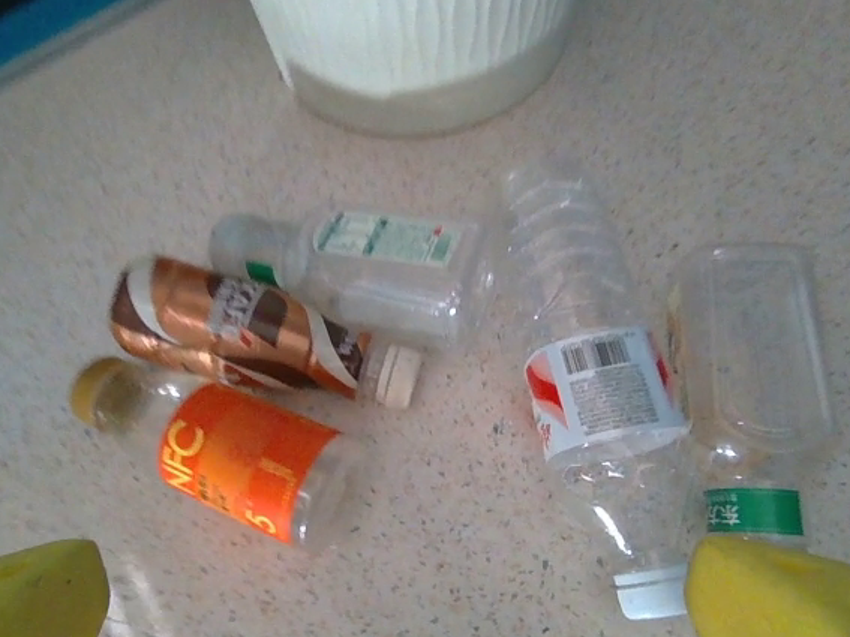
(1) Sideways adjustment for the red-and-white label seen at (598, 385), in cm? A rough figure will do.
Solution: right 9cm
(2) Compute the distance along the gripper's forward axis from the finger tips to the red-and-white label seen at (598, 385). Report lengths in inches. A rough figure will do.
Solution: 6in
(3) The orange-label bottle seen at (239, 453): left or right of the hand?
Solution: left
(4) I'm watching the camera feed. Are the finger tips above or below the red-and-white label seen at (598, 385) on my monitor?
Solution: below
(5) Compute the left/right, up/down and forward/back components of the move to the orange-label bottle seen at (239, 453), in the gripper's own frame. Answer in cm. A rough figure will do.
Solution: left 7cm, down 9cm, forward 15cm
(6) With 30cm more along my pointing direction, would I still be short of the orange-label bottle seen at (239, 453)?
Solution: nope
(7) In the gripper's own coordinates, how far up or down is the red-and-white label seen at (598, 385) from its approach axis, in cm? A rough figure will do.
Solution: down 6cm
